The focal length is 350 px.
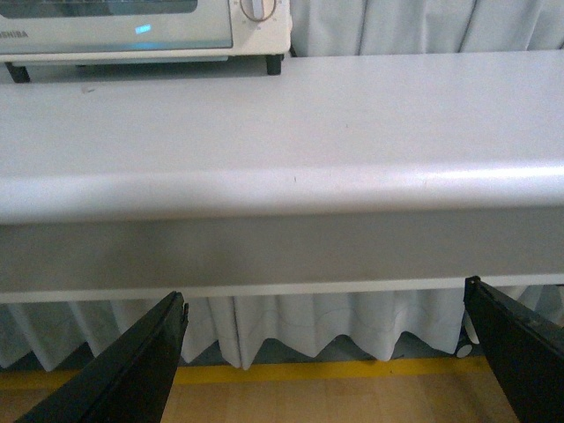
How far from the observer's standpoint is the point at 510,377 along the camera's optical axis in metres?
0.082

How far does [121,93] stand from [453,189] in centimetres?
35.0

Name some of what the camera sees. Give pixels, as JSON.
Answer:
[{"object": "beige knob", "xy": [258, 10]}]

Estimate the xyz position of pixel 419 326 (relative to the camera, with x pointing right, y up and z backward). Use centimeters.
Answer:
(32.8, -26.4, -83.2)

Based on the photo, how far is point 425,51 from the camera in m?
0.521

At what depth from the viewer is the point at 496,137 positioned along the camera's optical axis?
0.256 metres

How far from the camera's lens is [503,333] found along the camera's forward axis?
84mm

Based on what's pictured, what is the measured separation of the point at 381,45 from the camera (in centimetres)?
53.9

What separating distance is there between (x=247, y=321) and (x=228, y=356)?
0.374ft

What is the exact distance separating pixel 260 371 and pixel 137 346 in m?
0.891

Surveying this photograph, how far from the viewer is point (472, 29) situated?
1.696 ft

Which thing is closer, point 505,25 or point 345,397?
point 505,25

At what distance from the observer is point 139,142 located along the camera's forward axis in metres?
0.266

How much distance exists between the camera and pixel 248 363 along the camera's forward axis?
2.712ft

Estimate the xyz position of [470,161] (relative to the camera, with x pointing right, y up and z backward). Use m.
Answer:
(0.120, 0.035, -0.223)

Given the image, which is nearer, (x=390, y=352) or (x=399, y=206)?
(x=399, y=206)

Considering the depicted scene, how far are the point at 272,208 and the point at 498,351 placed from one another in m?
0.158

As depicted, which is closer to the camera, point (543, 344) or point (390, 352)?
point (543, 344)
